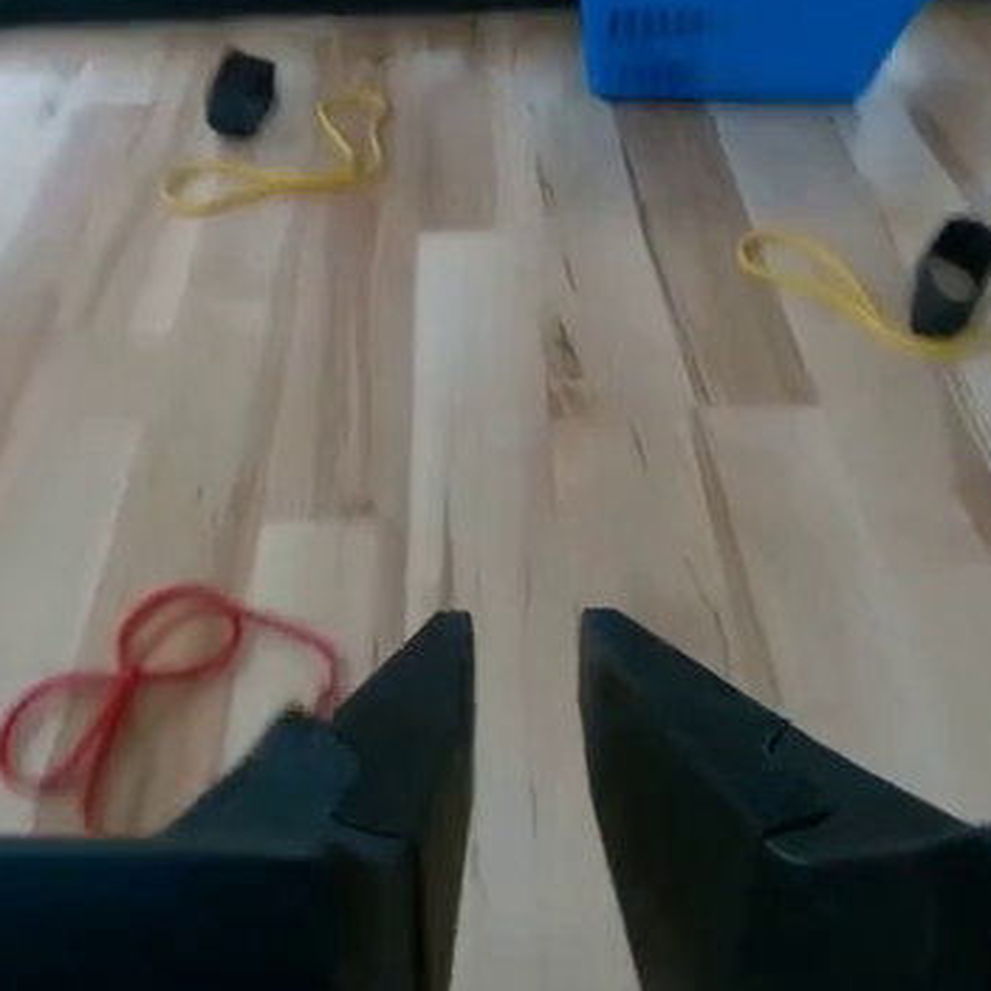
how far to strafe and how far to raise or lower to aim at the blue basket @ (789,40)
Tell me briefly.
Move the gripper 13.5 cm right and 10.7 cm up.

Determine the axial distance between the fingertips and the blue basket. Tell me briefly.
Approx. 34.2 cm.

